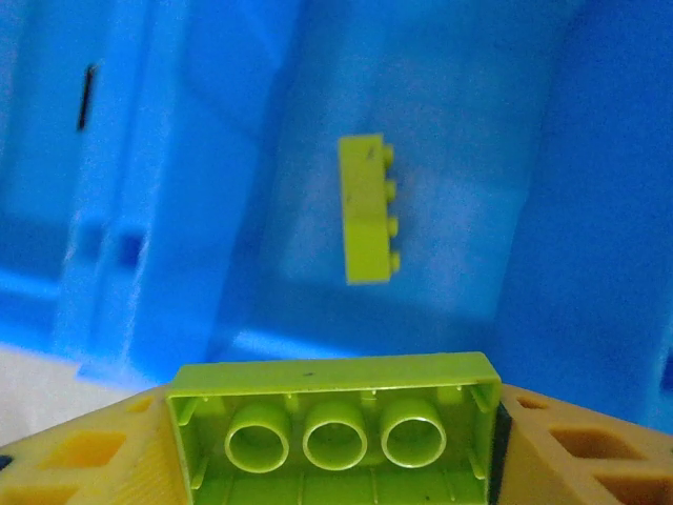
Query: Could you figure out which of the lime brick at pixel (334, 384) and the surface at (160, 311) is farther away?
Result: The surface at (160, 311).
